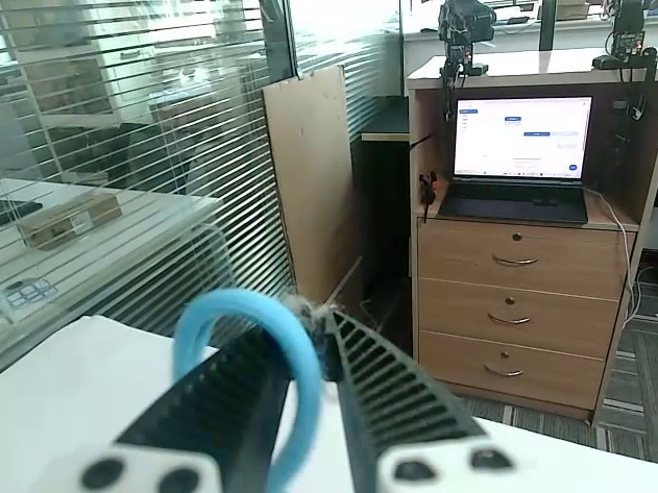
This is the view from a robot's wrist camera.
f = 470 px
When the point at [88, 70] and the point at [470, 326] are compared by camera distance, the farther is the point at [470, 326].
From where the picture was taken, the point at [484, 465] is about 0.075 metres away.
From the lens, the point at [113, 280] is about 0.851 metres away.
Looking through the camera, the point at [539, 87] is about 1.186 metres away.
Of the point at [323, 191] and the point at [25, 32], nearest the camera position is the point at [25, 32].
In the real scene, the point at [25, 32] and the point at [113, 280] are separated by 0.409 metres, point to point.
